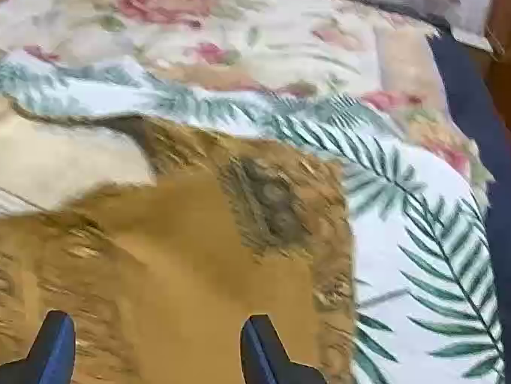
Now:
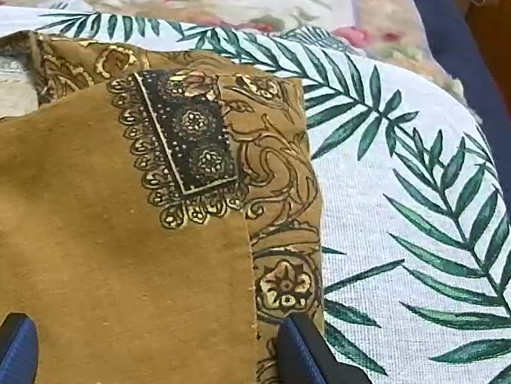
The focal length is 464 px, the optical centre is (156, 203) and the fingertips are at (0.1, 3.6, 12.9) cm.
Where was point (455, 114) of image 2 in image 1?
[455, 183]
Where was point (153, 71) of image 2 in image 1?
[242, 156]
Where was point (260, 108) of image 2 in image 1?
[317, 185]
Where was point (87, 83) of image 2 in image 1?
[190, 159]
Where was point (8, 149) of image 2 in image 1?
[145, 207]
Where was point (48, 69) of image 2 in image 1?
[158, 145]
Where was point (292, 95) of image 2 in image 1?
[337, 175]
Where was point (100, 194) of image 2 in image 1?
[210, 239]
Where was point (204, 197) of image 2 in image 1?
[280, 244]
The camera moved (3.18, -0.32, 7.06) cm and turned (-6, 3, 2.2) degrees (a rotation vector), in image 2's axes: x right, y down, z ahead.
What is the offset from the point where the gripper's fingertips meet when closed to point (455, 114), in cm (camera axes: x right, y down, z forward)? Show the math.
In image 1: (455, 183)
Lens distortion: too large to triangulate
Depth by eye ≈ 18.4 cm
Right of the camera ≈ 14.2 cm
Down from the camera ≈ -4.2 cm
Offset = (right, down, depth) - fingertips = (14.2, -4.2, 18.4) - (0.1, 3.6, 12.9) = (14.1, -7.8, 5.5) cm
Between the fingers? no
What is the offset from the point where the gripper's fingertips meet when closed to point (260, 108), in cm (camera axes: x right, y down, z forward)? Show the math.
In image 1: (317, 185)
Lens distortion: too large to triangulate
Depth by eye ≈ 15.2 cm
Right of the camera = (x - centre x) × depth / focal length = (260 - 156) × 15.2 / 464 = 3.4 cm
Down from the camera = (y - centre y) × depth / focal length = (108 - 203) × 15.2 / 464 = -3.1 cm
Offset = (right, down, depth) - fingertips = (3.4, -3.1, 15.2) - (0.1, 3.6, 12.9) = (3.3, -6.7, 2.3) cm
Between the fingers? no
